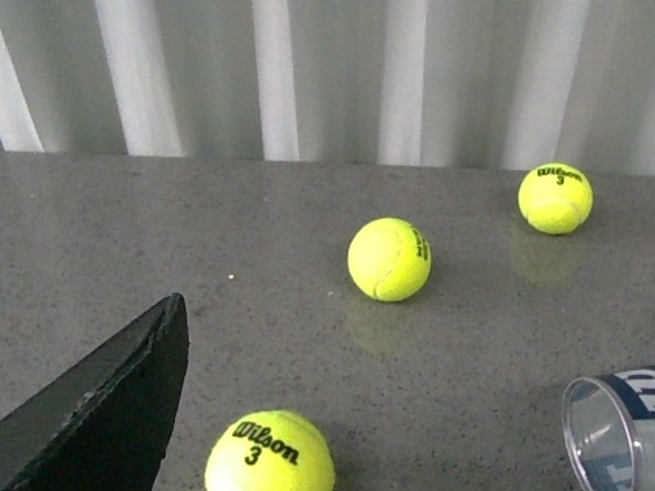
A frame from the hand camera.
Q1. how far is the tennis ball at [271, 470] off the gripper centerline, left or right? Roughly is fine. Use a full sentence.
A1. The left/right displacement of the tennis ball at [271, 470] relative to the tool tip is 6 cm to the left.

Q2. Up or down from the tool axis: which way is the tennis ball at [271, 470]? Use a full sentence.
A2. In the gripper's own frame, pointing straight at the tennis ball at [271, 470] requires the gripper to move down.

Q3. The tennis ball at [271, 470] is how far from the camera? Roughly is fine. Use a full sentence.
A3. From the lens, the tennis ball at [271, 470] is about 31 cm away.

